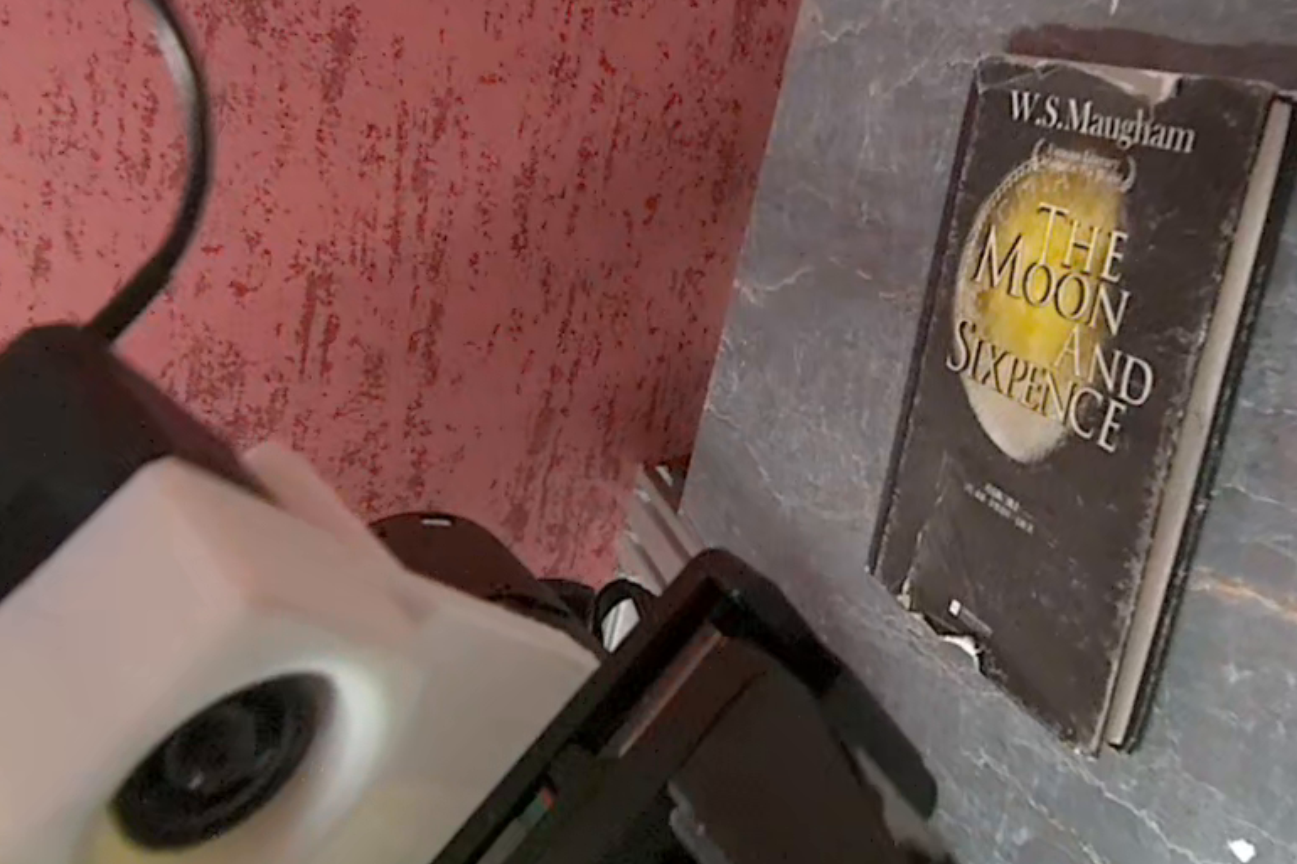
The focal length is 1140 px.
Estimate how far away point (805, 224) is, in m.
0.606
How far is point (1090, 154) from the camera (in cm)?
40.8
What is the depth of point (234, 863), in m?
0.104
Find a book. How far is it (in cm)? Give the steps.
Pixel: (1117, 187)
Opposite edges: (999, 681), (1144, 72)
Apparent size = sqrt((1144 - 999)^2 + (681 - 72)^2) = 626 px
Real size ≈ 21.3 cm
Depth = focal length * real size / apparent size = 1140 * 21.3 / 626 = 38.8 cm
